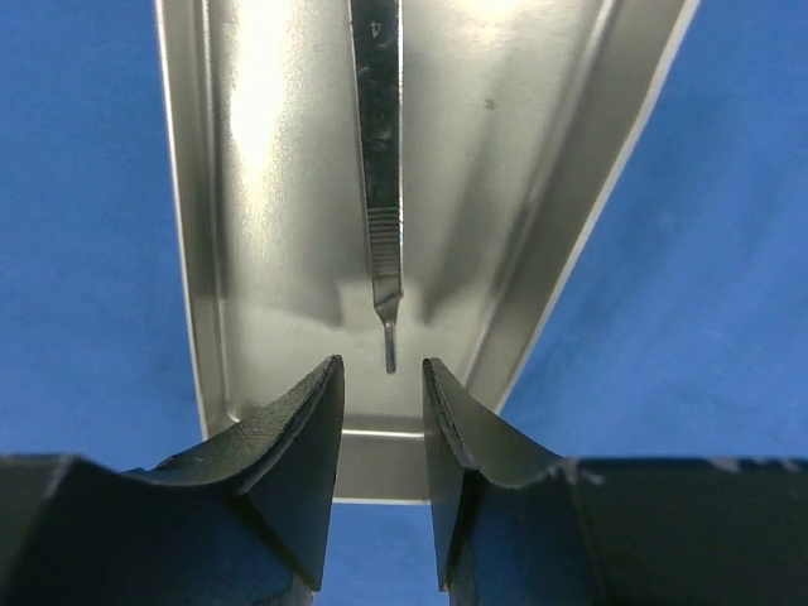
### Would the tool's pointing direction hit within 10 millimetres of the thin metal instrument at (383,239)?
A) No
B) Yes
A

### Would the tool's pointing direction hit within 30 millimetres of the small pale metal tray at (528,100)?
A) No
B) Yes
A

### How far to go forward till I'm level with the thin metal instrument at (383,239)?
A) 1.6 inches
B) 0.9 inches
B

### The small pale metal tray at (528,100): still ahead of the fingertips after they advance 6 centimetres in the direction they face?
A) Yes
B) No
B

